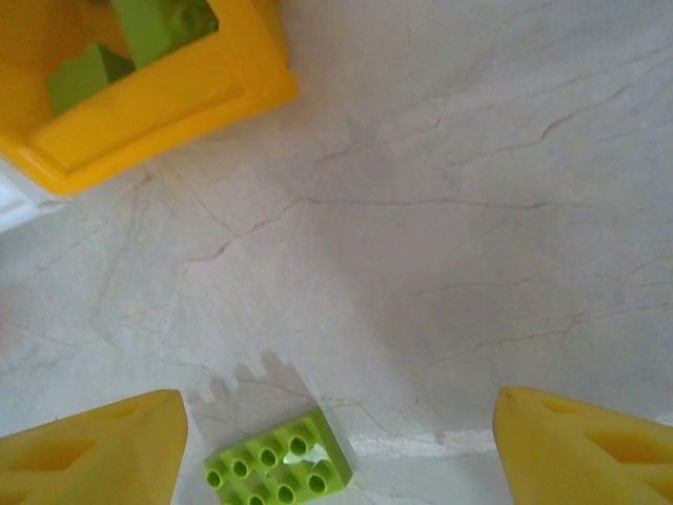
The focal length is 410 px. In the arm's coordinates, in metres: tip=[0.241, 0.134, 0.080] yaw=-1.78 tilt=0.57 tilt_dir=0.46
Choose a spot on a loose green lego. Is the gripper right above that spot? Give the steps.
Loose green lego: at (280, 472)
Spot straight below the gripper: (404, 341)
Error right in the image ~ -0.052 m
Error up in the image ~ -0.059 m
Image right, in the arm's axes = (cos(yaw), sin(yaw)) = (cos(-1.78), sin(-1.78)) = (-0.208, -0.978)
Image up, in the arm's axes = (-sin(yaw), cos(yaw)) = (0.978, -0.208)
Move = error right * image right + error up * image up = -0.052 * (-0.208, -0.978) + (-0.059) * (0.978, -0.208) = (-0.047, 0.063) m
New position = tip + move = (0.241, 0.134) + (-0.047, 0.063) = (0.194, 0.197) m
Length of the move = sqrt((-0.047)**2 + 0.063**2) = 0.079 m
Lined up (within 0.02 m)? 0.079 >= 0.02, so no
